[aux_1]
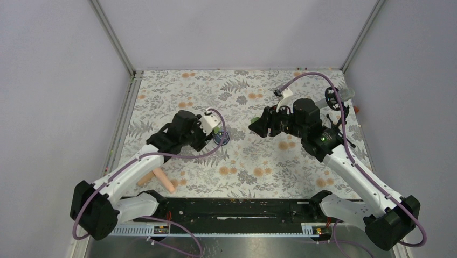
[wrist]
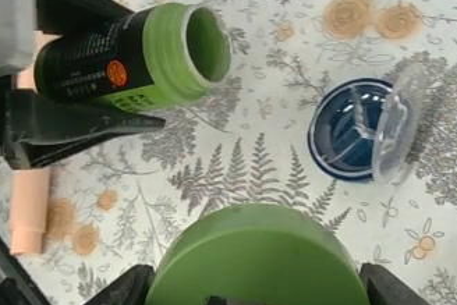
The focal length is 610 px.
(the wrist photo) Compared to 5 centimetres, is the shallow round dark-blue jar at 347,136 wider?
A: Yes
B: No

A: Yes

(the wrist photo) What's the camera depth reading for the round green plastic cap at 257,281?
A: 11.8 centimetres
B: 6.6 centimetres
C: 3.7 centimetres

A: 11.8 centimetres

